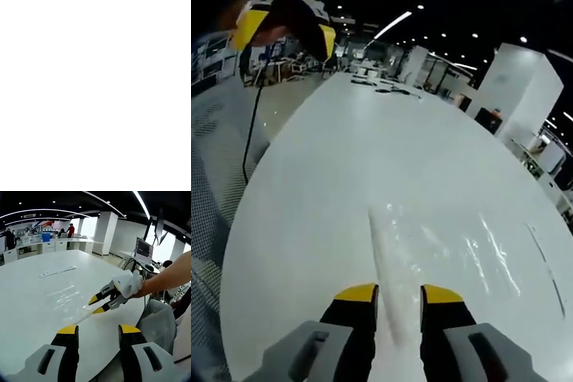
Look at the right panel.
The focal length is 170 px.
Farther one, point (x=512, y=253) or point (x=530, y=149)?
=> point (x=530, y=149)
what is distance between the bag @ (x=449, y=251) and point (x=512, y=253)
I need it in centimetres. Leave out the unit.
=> 15.3
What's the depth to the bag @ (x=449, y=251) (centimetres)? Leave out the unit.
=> 19.5
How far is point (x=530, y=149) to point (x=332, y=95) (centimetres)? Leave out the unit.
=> 270.8
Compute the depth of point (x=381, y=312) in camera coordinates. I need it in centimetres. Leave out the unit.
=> 12.5
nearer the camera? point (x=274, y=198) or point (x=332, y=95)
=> point (x=274, y=198)
